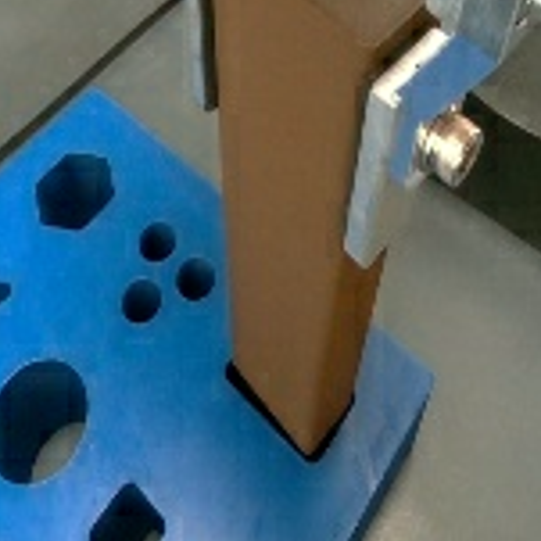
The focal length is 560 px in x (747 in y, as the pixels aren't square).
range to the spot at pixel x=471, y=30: 3.9 inches
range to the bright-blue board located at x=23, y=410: 10.2 inches
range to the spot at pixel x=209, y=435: 9.1 inches
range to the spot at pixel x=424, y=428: 11.1 inches
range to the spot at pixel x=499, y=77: 15.0 inches
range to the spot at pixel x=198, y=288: 11.2 inches
